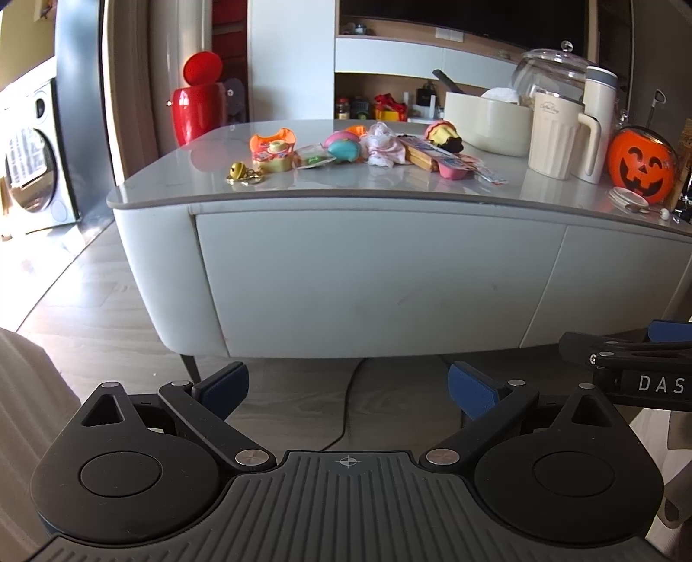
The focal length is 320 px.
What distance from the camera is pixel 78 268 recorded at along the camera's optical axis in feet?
2.925

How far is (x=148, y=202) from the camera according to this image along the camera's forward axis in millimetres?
294

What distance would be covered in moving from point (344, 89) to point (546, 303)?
1.683m

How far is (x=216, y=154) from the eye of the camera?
448 mm

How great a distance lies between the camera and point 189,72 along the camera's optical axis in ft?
3.716

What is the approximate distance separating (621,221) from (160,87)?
1.811m

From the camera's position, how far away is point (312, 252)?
1.128 ft

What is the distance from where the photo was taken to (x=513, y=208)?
1.042 ft

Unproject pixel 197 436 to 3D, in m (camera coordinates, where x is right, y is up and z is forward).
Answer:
(-0.036, -0.037, 0.067)

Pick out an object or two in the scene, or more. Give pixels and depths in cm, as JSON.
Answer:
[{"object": "closed drawer", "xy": [376, 280], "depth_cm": 36.9}, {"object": "floor", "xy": [87, 302], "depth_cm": 73.7}]

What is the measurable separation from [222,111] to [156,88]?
0.456m

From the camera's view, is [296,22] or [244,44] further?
[244,44]

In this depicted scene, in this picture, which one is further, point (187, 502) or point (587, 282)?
point (587, 282)

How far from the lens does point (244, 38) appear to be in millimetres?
1385

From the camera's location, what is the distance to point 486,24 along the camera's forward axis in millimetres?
1269

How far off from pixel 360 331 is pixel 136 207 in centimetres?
31.3

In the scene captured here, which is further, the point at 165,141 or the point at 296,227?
the point at 165,141

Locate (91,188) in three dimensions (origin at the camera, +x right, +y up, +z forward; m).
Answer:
(-1.258, 0.483, 1.173)
